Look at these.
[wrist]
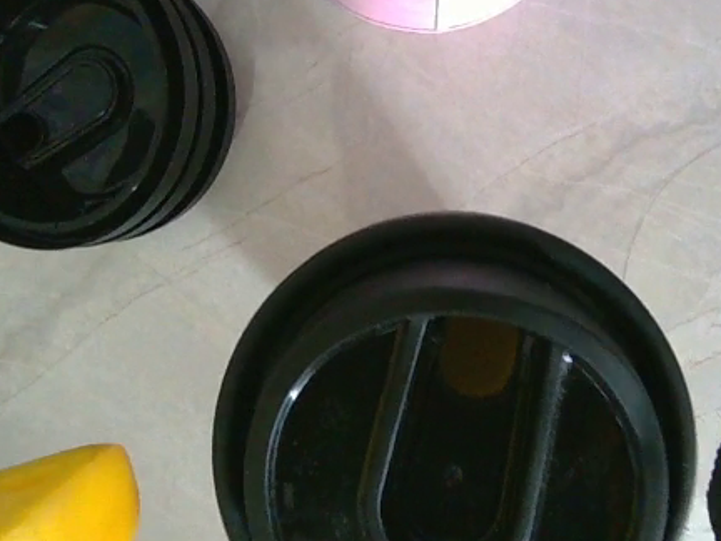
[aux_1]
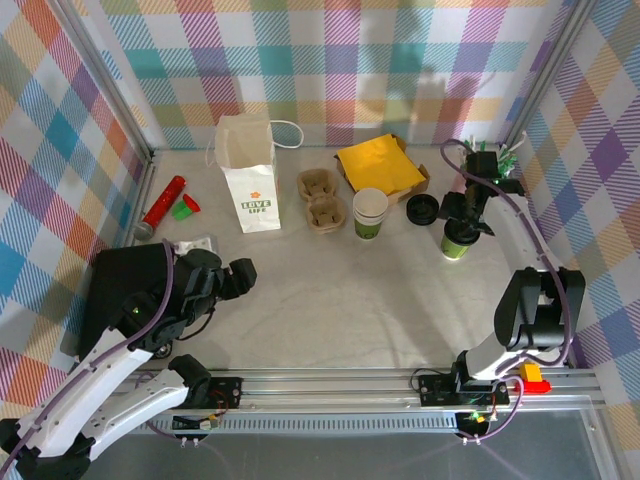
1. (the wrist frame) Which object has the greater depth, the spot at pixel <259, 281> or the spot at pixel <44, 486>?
the spot at pixel <259, 281>
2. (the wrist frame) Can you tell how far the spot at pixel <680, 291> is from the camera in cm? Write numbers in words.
twenty-two centimetres
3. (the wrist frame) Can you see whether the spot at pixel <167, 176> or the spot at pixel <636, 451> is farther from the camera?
the spot at pixel <167, 176>
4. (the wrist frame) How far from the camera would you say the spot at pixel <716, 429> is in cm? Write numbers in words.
twenty-two centimetres
